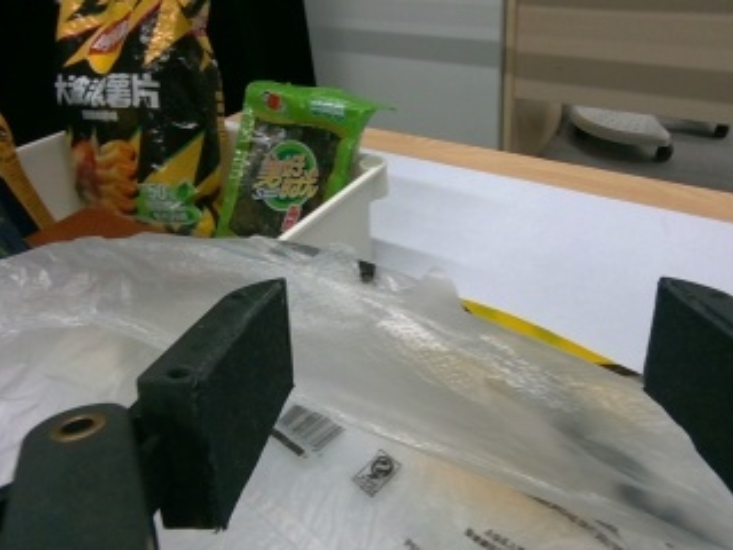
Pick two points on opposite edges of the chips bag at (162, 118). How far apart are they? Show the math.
Physical size ≈ 12.4 cm
Opposite edges: (65, 118), (223, 118)
Size in pixels = 223 - 65 = 158 px
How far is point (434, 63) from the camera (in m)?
1.540
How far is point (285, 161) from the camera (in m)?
0.356
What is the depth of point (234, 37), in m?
1.428
